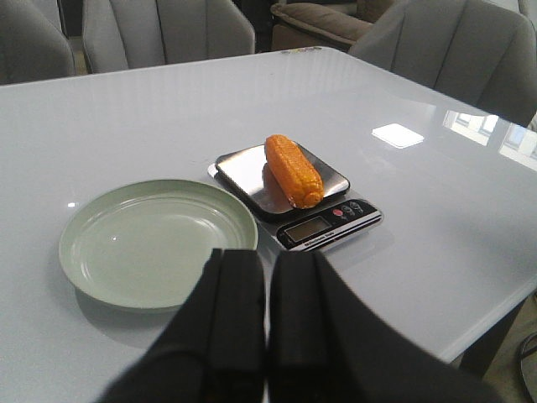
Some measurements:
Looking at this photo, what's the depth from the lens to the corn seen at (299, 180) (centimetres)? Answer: I'd estimate 45 cm.
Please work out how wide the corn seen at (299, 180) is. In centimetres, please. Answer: Around 4 cm, I'd say.
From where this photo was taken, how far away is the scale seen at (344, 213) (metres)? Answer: 0.50 m from the camera.
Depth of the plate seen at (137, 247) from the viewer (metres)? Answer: I'd estimate 0.44 m.
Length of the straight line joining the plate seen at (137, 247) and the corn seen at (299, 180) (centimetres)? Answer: roughly 19 cm
